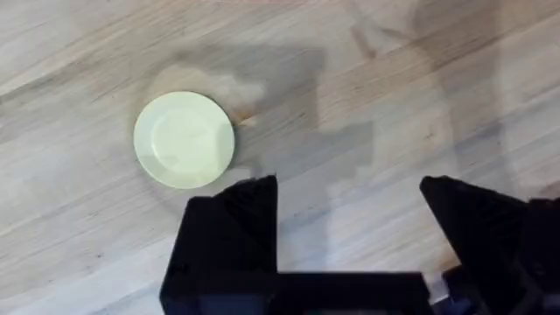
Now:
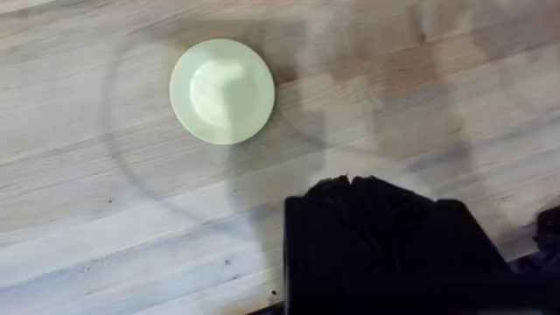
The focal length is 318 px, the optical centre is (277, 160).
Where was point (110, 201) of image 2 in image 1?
[99, 256]
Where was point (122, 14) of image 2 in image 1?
[83, 86]
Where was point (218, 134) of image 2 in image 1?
[186, 179]
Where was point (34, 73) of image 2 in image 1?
[15, 151]
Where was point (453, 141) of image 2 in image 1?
[428, 147]
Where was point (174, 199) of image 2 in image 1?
[158, 246]
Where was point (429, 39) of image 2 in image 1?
[379, 54]
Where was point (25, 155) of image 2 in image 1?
[18, 225]
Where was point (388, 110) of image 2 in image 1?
[351, 129]
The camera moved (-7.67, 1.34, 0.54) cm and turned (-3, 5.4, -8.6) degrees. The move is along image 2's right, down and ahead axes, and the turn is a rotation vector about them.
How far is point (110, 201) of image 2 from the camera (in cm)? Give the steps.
Same point in image 1: (99, 256)
Lens distortion: small
Corrected for the turn = (99, 256) rotated by (3, -5.4, 8.6) degrees = (48, 212)
Parallax in x = 48 - 110 = -62 px
Pixels from centre = 48 - 277 = -229 px
Depth = (focal length * move right - pixels from centre * move ahead) / parallax = (318 * (-7.67) - (-229) * 0.54) / (-62) = (-2439.06 - (-123.66)) / (-62) = -2315.4 / (-62) = 37.3 cm
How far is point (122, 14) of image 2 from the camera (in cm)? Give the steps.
Same point in image 1: (83, 86)
Lens distortion: small
Corrected for the turn = (83, 86) rotated by (3, -5.4, 8.6) degrees = (52, 30)
Parallax in x = 52 - 122 = -70 px
Pixels from centre = 52 - 277 = -225 px
Depth = (focal length * move right - pixels from centre * move ahead) / parallax = (318 * (-7.67) - (-225) * 0.54) / (-70) = (-2439.06 - (-121.5)) / (-70) = -2317.56 / (-70) = 33.1 cm
